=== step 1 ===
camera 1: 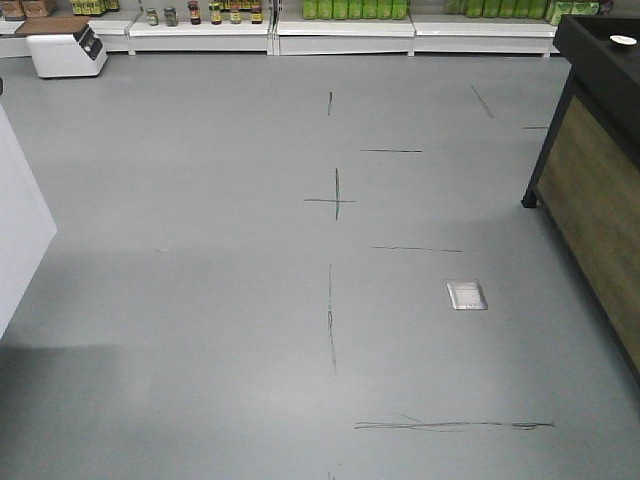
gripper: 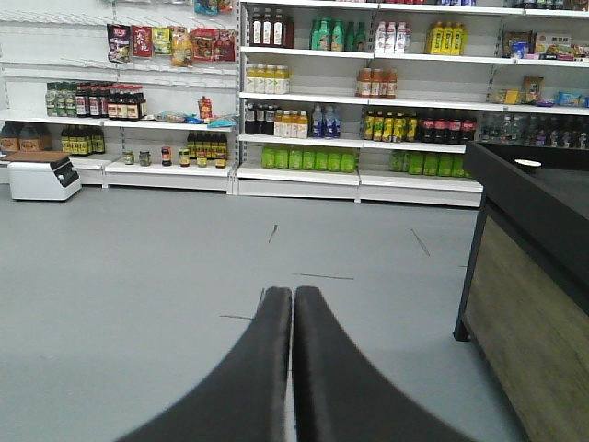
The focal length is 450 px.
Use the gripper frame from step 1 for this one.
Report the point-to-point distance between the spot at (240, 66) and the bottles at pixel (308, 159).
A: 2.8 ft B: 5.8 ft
A: 2.8 ft
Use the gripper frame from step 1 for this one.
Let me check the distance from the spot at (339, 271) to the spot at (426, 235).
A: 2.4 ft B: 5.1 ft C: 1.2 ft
A: 2.4 ft
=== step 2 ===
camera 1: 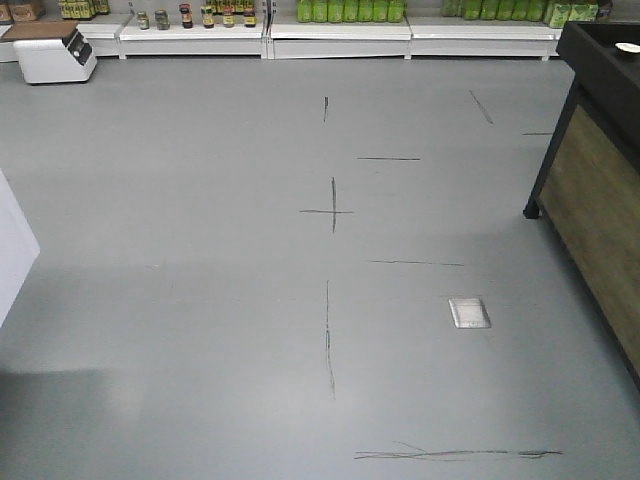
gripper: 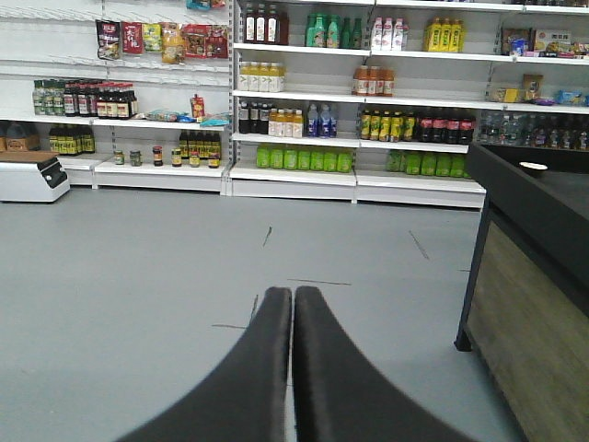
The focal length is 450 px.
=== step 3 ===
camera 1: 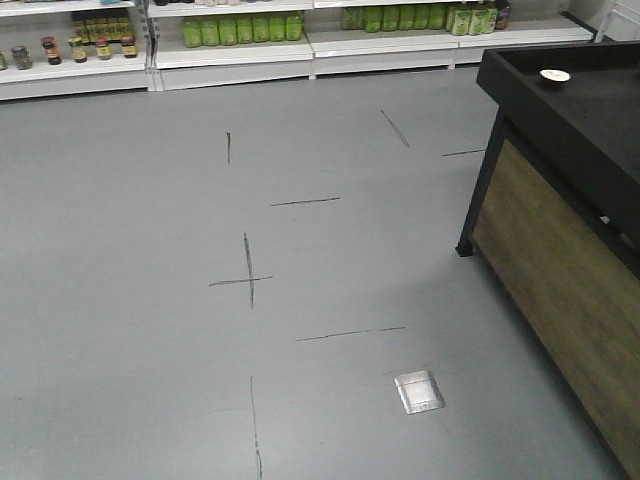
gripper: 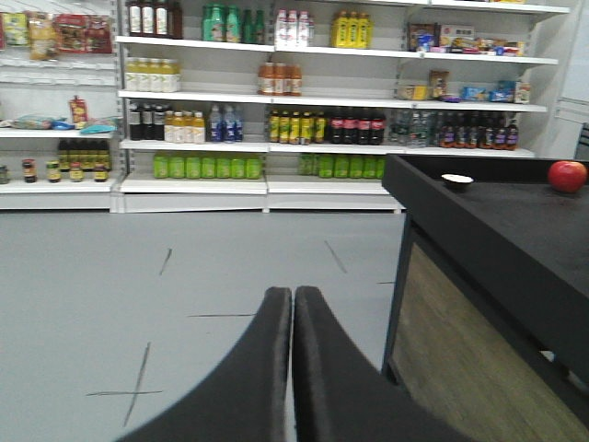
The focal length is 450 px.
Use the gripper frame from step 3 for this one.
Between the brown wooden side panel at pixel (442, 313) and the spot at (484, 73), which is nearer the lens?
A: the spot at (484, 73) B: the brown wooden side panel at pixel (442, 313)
B: the brown wooden side panel at pixel (442, 313)
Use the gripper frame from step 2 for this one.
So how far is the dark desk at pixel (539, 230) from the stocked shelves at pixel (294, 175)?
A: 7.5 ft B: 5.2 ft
A: 7.5 ft
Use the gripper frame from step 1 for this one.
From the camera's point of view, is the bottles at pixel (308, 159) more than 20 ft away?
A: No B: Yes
A: No
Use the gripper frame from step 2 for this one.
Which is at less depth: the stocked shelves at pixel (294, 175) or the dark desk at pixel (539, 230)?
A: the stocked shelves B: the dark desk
B: the dark desk
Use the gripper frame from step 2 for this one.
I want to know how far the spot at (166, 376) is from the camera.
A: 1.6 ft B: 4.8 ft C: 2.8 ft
B: 4.8 ft
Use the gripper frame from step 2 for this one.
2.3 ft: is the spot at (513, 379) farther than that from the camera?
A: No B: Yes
B: Yes
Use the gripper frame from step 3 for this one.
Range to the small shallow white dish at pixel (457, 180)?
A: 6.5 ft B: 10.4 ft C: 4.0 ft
C: 4.0 ft
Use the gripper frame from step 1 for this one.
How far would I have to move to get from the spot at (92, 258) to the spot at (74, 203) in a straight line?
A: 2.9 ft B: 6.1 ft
A: 2.9 ft
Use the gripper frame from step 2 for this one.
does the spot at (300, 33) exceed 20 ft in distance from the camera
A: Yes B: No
B: No
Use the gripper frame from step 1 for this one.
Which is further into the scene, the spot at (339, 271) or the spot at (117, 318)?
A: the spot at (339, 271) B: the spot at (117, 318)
A: the spot at (339, 271)
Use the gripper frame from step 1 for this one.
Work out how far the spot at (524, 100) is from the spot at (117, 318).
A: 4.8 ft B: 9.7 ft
B: 9.7 ft
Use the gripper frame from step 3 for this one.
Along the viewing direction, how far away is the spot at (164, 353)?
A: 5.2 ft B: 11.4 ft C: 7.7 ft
A: 5.2 ft
